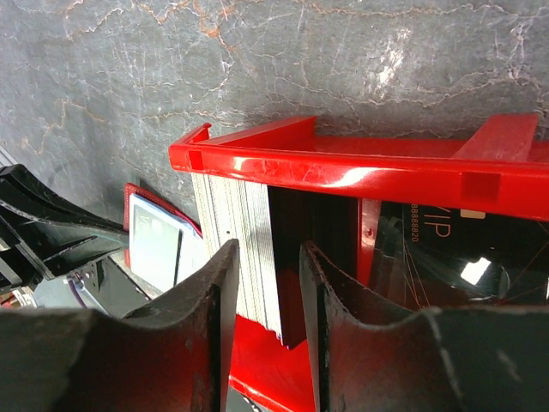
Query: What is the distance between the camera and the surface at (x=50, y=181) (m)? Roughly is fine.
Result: Approx. 0.45m
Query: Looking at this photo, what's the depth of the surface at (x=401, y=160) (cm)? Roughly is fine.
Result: Approx. 8cm
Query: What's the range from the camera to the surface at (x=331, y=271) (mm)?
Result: Approx. 105mm
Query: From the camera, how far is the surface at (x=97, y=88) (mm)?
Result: Approx. 298mm
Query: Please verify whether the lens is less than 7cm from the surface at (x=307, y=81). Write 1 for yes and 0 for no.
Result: 0
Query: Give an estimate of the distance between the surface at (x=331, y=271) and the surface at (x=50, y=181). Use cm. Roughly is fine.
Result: Approx. 48cm
